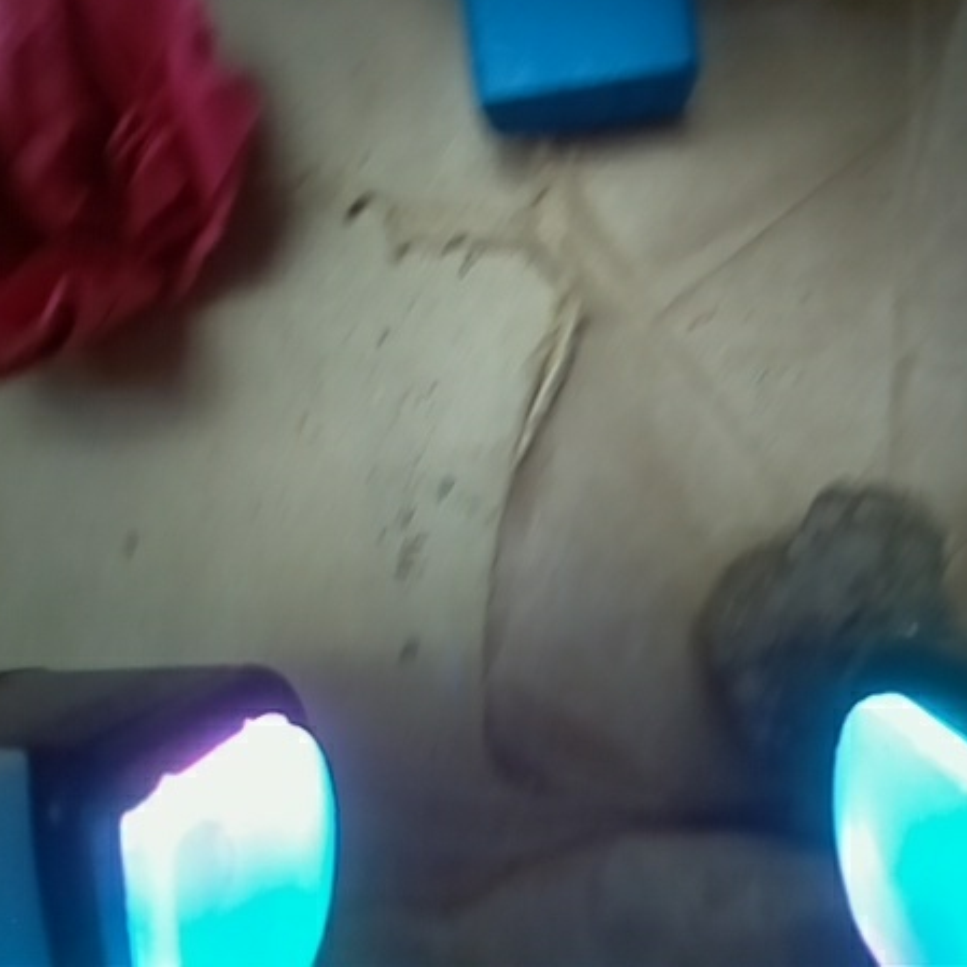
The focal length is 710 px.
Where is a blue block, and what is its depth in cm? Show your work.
Pixel: (580, 18)
Edge pixels: (468, 33), (694, 33)
Apparent span = 694 - 468 = 226 px
Actual span ≈ 3.0 cm
Depth = focal length × actual span / apparent span = 710 × 3.0 / 226 = 9.4 cm
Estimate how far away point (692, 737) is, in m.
0.112
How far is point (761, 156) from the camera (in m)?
0.110
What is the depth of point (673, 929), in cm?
10.6
